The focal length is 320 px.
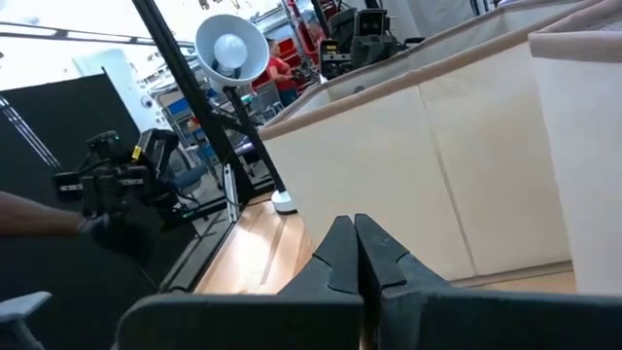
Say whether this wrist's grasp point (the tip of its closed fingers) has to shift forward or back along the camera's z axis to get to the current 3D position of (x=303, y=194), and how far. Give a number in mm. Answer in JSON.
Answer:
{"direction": "forward", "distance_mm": 122}

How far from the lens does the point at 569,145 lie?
0.457 feet

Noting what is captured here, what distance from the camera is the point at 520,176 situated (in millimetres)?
204

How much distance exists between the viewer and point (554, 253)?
0.736 feet

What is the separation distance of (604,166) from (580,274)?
85 millimetres

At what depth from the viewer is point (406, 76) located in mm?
189

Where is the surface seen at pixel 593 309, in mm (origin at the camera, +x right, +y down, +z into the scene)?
(31, 15, 34)

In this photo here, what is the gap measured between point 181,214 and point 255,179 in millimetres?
257

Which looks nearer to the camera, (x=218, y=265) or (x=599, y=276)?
(x=599, y=276)

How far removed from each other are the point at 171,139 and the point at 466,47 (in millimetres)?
725

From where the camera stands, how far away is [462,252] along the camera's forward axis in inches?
9.02

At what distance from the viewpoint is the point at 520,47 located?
0.175m

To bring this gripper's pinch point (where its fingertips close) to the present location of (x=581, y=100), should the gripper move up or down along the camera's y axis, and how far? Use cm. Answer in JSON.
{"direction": "up", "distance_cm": 4.8}

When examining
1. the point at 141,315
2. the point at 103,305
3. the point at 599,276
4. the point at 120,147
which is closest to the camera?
the point at 141,315

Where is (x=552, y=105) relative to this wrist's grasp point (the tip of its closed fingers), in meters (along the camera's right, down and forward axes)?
(0.097, -0.051, 0.031)

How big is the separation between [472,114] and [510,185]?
5.7cm

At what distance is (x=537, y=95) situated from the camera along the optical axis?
18.4 centimetres

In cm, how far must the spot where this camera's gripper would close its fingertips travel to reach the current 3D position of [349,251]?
3.2

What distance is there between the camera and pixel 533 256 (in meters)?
0.227

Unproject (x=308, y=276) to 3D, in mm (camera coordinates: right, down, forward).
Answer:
(-1, 21, 65)

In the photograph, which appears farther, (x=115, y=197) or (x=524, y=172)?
(x=115, y=197)

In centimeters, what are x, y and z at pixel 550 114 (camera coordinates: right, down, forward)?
(10.9, -2.9, 14.4)

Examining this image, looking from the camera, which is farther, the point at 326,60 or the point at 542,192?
the point at 326,60

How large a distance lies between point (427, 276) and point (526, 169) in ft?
0.590

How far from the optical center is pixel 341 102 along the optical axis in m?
0.203

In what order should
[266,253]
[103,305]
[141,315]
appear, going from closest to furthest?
[141,315]
[266,253]
[103,305]

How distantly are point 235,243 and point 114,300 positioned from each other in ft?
7.516
